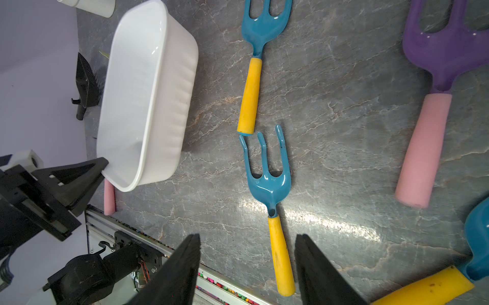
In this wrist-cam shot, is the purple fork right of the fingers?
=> yes
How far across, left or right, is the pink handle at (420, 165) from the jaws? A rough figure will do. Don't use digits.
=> sixteen centimetres right
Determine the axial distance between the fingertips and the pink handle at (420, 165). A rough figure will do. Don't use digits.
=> eight centimetres
